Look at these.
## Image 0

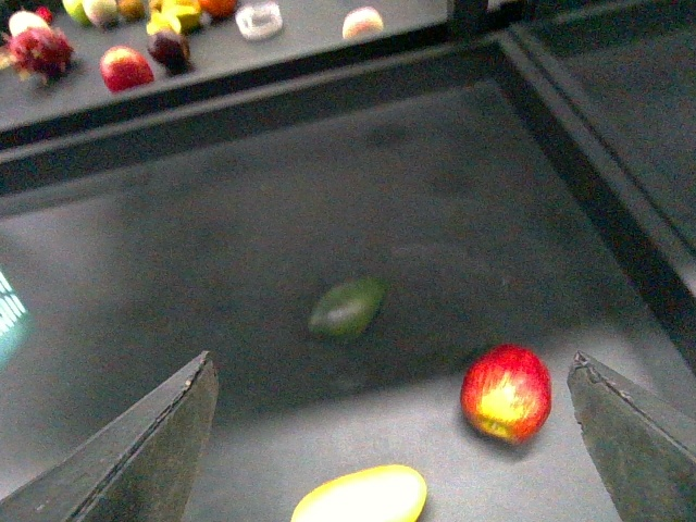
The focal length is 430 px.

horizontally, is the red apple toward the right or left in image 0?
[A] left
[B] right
B
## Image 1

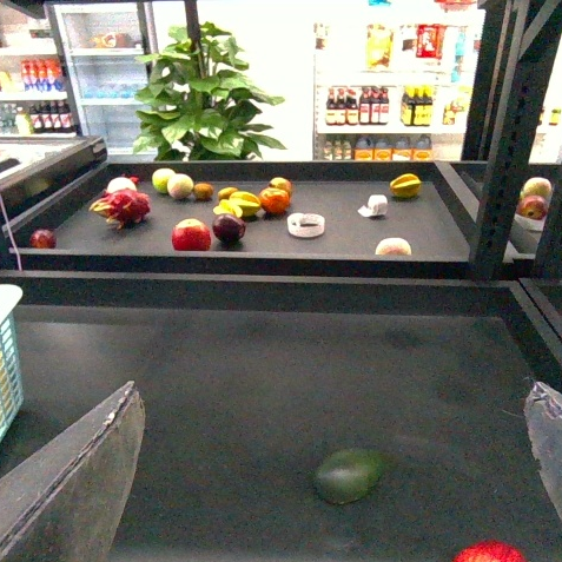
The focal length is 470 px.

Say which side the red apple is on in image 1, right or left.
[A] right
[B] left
B
